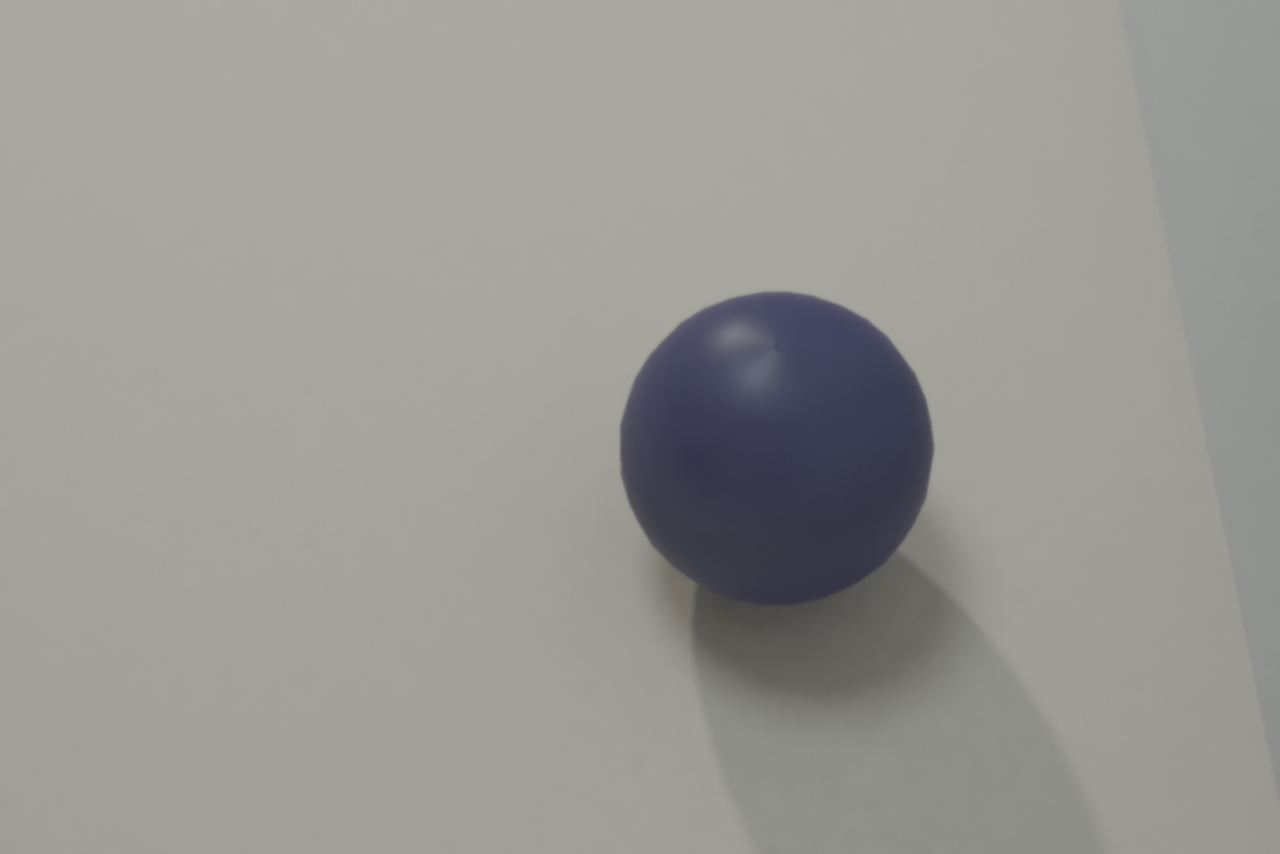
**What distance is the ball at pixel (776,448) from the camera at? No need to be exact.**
Roughly 0.29 m.

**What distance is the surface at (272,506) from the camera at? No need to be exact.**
Roughly 0.34 m.

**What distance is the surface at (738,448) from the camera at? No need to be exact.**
Roughly 0.29 m.

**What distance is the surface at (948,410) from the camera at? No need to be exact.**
Roughly 0.35 m.

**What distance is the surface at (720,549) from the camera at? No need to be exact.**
Roughly 0.30 m.

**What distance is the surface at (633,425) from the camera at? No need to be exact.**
Roughly 0.31 m.

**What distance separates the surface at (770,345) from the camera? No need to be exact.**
Depth: 0.30 m.

